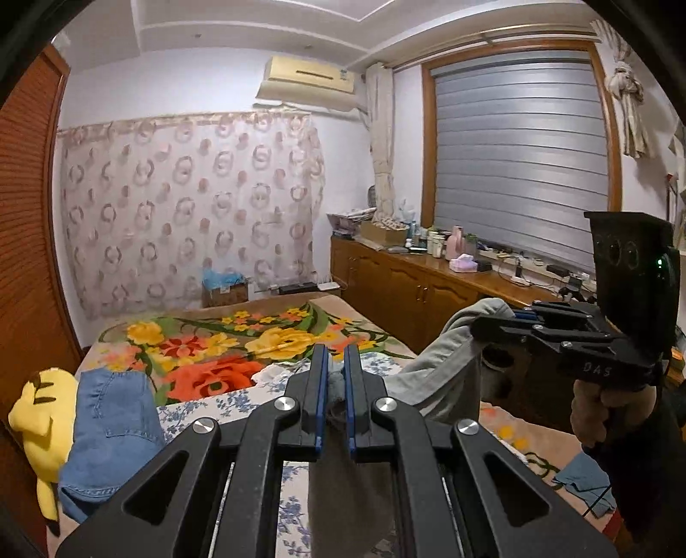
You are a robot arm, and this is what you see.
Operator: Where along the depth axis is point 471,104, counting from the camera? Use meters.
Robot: I'd estimate 1.405 meters.
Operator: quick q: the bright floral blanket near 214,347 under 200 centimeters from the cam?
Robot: yep
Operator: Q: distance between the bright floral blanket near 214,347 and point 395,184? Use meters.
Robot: The distance is about 1.867 meters.
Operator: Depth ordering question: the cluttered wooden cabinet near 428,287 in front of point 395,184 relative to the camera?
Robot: yep
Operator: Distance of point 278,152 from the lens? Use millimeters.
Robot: Roughly 1882 millimeters from the viewpoint.
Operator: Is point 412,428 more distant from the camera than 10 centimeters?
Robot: nope
